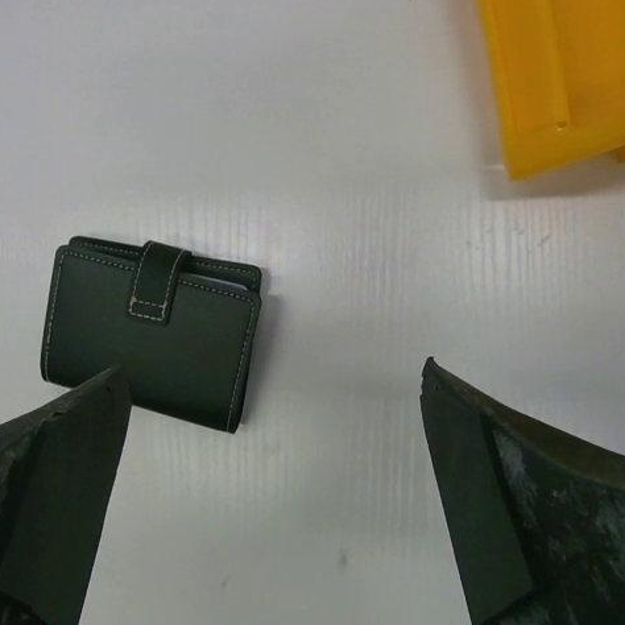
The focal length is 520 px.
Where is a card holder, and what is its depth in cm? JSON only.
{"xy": [154, 309], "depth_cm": 24.1}
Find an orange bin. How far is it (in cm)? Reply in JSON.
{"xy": [600, 71], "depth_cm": 21.9}
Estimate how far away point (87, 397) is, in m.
0.118
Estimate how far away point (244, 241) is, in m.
0.256
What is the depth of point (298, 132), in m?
0.250
